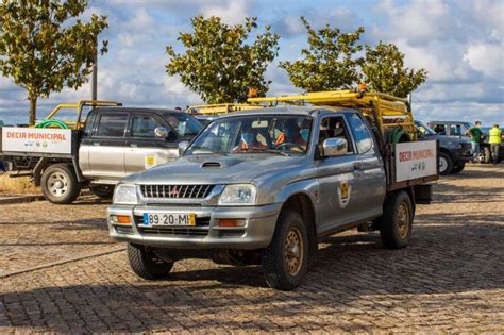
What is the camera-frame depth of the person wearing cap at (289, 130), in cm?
803.1
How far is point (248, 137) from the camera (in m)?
8.109
